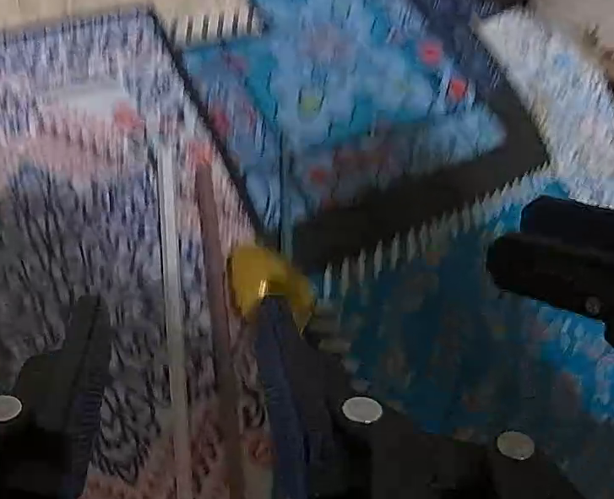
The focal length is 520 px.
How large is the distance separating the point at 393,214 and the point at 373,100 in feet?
0.246

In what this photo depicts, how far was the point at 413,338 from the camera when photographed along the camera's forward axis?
0.251 metres

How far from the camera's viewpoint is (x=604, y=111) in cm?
38.3

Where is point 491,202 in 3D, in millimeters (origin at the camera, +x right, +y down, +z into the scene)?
(115, -26, 306)

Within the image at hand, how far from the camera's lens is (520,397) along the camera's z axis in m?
0.263

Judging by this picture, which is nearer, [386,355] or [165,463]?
[165,463]

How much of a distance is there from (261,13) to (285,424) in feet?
0.921

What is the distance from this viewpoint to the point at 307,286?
0.238 metres

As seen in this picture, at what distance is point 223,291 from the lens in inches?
8.87

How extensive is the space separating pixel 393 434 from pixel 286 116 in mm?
222

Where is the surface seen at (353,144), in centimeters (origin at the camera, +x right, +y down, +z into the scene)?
(2.6, -5.7, 28.2)

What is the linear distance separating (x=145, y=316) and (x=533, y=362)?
0.212m

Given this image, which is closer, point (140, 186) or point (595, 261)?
point (595, 261)

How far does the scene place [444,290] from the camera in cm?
26.8

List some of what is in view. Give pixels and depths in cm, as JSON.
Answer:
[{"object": "white stick", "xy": [174, 397], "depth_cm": 20.1}, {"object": "brownish stick", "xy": [226, 397], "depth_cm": 20.9}, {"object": "patterned blue cloth", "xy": [395, 109], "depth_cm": 30.7}]

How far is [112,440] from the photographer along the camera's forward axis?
0.607ft

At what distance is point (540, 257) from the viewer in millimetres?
152
